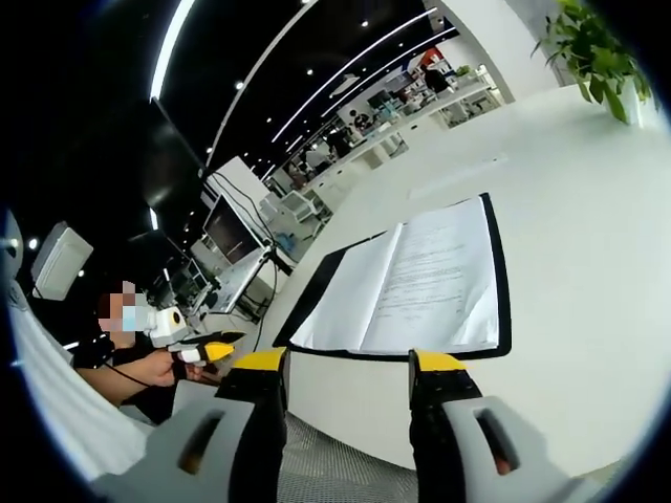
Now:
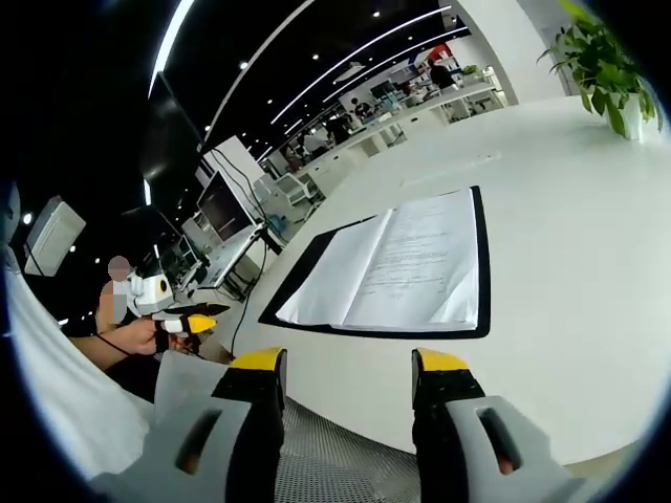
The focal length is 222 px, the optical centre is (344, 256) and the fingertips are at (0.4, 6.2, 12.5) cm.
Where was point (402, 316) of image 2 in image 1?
[421, 339]
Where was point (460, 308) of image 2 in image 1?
[480, 328]
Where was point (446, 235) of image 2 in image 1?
[460, 248]
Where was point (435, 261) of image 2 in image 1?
[451, 278]
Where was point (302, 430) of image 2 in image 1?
[319, 452]
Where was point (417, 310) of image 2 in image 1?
[437, 332]
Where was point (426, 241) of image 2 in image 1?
[440, 257]
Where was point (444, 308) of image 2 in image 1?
[464, 328]
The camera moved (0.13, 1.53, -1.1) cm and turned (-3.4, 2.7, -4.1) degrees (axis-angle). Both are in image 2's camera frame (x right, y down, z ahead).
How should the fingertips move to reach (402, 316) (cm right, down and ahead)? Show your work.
Same point in image 1: (421, 339)
Lens distortion: too large to triangulate
Depth ≈ 25.5 cm
Right of the camera ≈ 7.0 cm
Down from the camera ≈ 7.4 cm
Offset = (right, down, depth) − fingertips = (7.0, 7.4, 25.5) − (0.4, 6.2, 12.5) = (6.6, 1.2, 13.0) cm
If I closed now, would that point be between the fingertips? no
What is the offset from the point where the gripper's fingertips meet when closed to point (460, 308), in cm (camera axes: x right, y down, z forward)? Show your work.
Same point in image 1: (480, 328)
Lens distortion: too large to triangulate
Depth ≈ 21.1 cm
Right of the camera ≈ 12.4 cm
Down from the camera ≈ 5.7 cm
Offset = (right, down, depth) − fingertips = (12.4, 5.7, 21.1) − (0.4, 6.2, 12.5) = (12.0, -0.5, 8.6) cm
If I closed now, would that point be between the fingertips? no
